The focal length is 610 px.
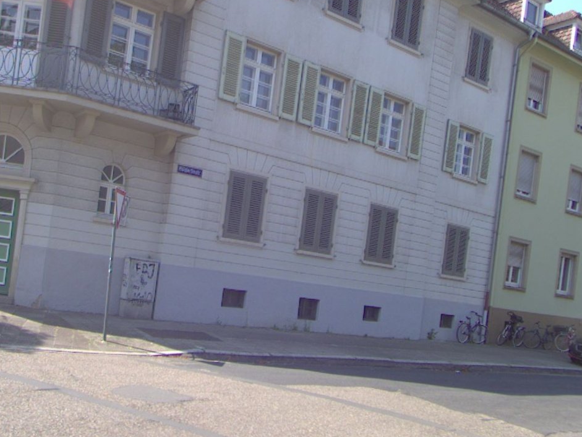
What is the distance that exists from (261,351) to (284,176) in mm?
5790

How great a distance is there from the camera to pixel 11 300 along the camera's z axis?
12.9 meters

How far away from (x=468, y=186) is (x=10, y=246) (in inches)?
606

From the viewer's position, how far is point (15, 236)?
13.3 metres

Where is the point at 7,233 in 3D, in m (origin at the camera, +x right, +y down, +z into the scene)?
(-6.46, 0.32, 13.34)

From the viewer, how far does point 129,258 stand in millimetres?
14039

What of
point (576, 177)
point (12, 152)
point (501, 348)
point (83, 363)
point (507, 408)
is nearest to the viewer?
point (83, 363)

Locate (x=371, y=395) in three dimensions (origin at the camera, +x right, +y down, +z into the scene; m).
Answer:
(1.21, 2.59, 9.24)

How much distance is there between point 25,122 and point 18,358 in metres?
6.55

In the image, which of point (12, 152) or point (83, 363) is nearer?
point (83, 363)

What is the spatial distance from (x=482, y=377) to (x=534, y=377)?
2.53 m

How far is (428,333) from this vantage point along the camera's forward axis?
20956mm

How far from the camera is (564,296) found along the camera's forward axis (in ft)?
84.9

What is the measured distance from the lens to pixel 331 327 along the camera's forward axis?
17.9 meters

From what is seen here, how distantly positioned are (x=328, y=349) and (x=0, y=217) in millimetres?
8132

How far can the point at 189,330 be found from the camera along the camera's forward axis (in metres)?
13.6

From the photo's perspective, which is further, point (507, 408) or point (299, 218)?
point (299, 218)

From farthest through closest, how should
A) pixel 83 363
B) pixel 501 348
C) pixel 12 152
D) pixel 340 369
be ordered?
pixel 501 348, pixel 12 152, pixel 340 369, pixel 83 363

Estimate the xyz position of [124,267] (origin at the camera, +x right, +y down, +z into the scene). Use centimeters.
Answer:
(-396, 112, 1418)

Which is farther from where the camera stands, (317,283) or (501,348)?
(501,348)

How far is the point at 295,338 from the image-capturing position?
602 inches

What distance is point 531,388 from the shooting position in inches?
508

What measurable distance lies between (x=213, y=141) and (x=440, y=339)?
35.7ft
